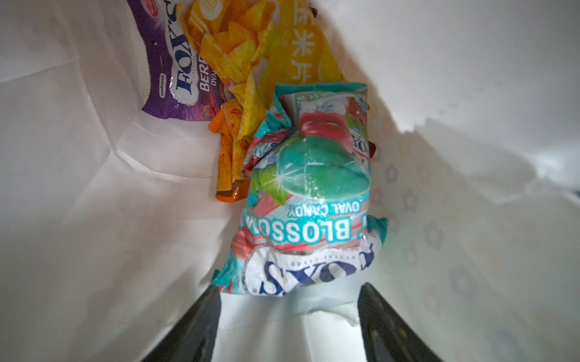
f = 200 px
Question: What is the distance between the camera and the spot at (152, 228)?
Answer: 0.155 m

Question: I need to know which is nearer the camera, the spot at (140, 323) or the teal packet @ (313, 187).
Answer: the teal packet @ (313, 187)

Question: At what distance from the camera does the spot at (298, 43) appear?
Answer: 0.150 m

